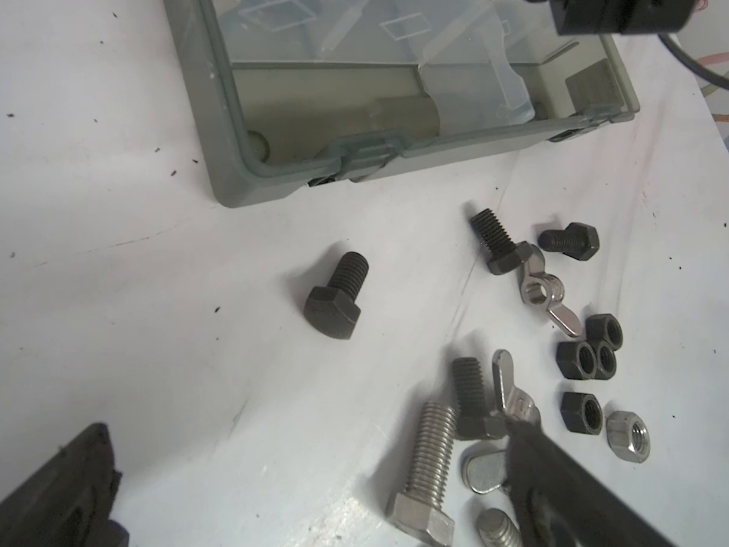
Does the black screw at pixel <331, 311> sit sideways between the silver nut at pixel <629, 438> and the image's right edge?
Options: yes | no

no

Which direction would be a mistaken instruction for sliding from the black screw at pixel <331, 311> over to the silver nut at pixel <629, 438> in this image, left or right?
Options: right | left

left

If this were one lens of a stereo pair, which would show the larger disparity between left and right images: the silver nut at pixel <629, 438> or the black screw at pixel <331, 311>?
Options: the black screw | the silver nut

the black screw

